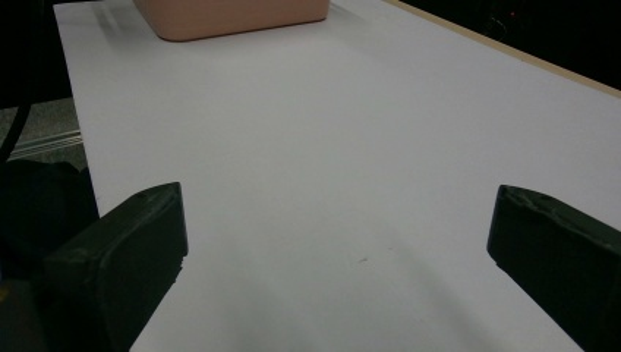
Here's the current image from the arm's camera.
In this image, the depth of the bare white tabletop at (x=344, y=147) is roughly 10.1 inches.
From the lens, the bin at (x=235, y=15) is about 15.4 inches away.
From the viewpoint of this photo, the surface at (x=176, y=62) is 13.5 inches away.
The distance of the surface at (x=387, y=305) from the bare white tabletop at (x=344, y=147) is about 5.1 inches.
From the lens, the surface at (x=32, y=231) is about 10.1 inches away.
